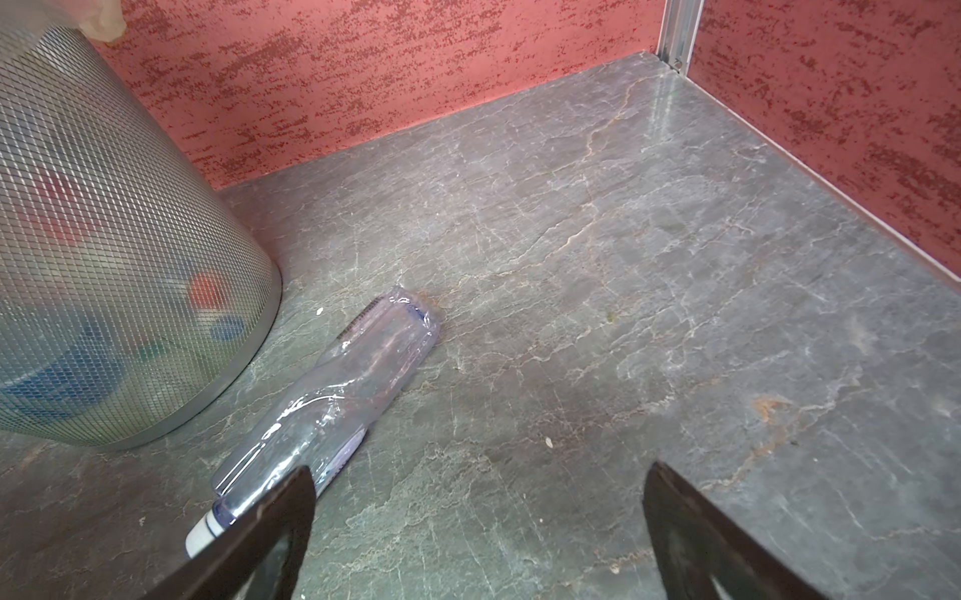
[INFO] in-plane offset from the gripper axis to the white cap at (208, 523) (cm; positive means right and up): (-14.6, -10.5)
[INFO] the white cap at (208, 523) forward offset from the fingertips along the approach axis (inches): 2.1
